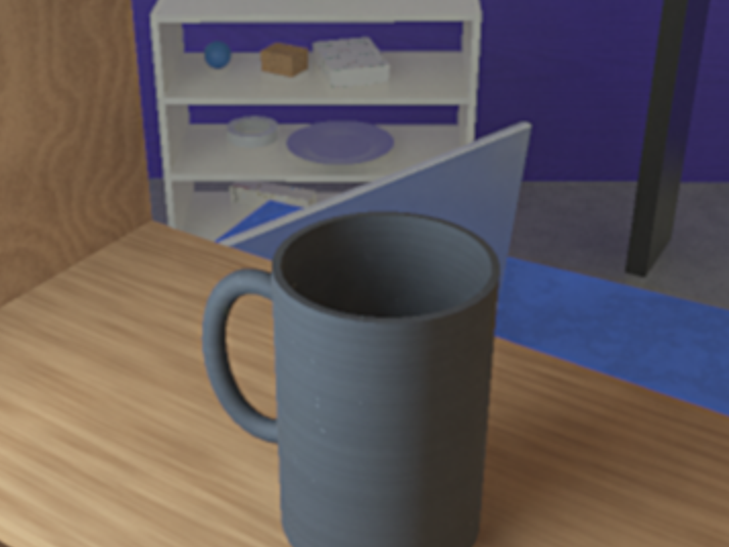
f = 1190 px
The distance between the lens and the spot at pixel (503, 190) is 108.9 cm.
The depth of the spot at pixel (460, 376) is 40.1 cm.
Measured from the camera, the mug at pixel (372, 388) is 39.2 cm away.
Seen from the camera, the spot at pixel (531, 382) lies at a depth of 55.0 cm.
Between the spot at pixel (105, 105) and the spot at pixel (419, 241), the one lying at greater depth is the spot at pixel (105, 105).
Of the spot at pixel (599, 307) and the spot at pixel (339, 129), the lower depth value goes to the spot at pixel (599, 307).
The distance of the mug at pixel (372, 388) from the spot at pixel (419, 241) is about 7.6 cm.
